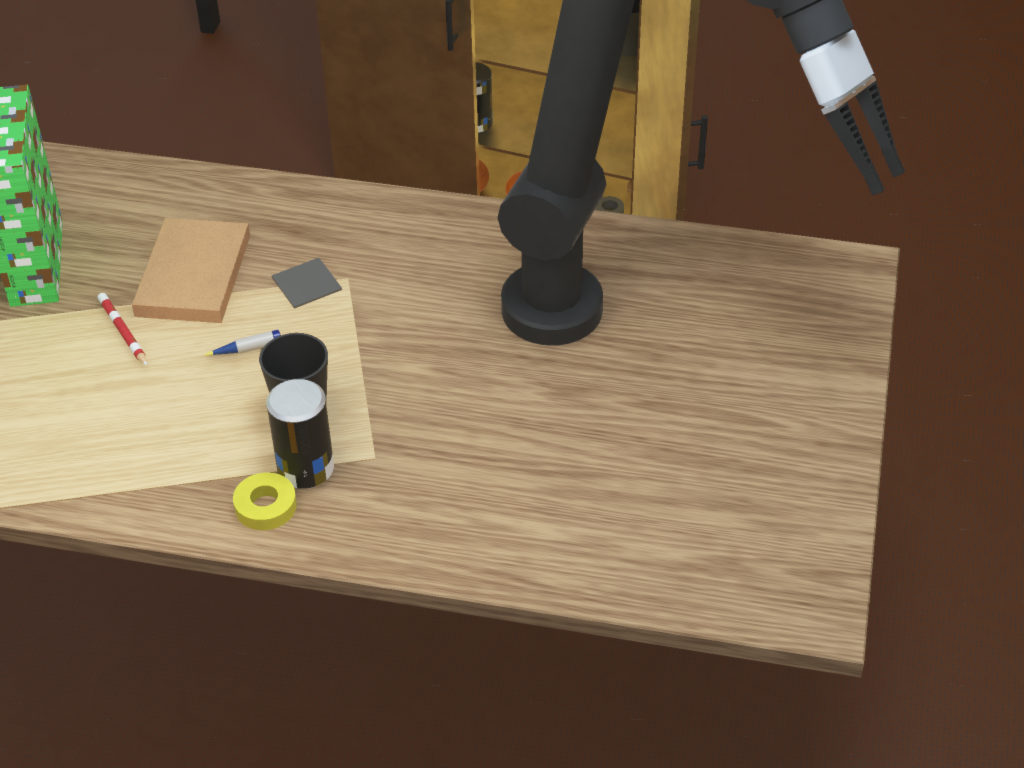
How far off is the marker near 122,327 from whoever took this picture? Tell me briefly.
Roughly 2.25m.
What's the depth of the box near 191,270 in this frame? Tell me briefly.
2.31m or so.
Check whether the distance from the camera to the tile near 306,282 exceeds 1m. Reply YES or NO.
YES.
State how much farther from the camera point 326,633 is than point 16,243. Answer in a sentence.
Point 326,633 sits 0.62m further back.
